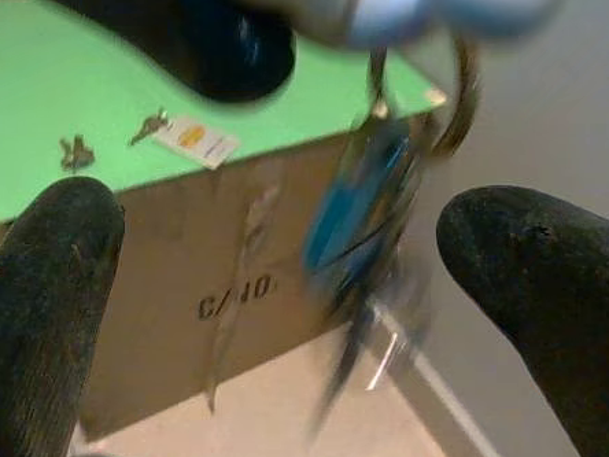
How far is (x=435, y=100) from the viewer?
0.64 metres

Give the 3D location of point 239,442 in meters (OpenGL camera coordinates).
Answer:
(-0.101, -0.324, -0.865)

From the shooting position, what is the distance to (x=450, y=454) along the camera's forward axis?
34.38 inches

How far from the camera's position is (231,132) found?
556 millimetres

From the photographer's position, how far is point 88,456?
32.44 inches

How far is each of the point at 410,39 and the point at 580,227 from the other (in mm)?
36

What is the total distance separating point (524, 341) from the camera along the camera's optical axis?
0.09 meters

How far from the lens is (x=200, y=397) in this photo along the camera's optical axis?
0.90m

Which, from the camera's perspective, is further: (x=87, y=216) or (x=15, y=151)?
(x=15, y=151)

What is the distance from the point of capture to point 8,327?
0.06m

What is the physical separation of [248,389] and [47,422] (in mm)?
884

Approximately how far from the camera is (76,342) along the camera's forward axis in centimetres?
7.4

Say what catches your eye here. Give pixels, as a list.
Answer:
- keys (364, 203)

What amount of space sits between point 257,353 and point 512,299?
82.3cm

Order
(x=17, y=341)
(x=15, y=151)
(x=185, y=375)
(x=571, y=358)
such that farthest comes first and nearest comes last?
(x=185, y=375) → (x=15, y=151) → (x=571, y=358) → (x=17, y=341)

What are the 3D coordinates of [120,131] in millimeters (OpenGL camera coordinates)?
(-187, 98, -542)

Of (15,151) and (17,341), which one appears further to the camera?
(15,151)
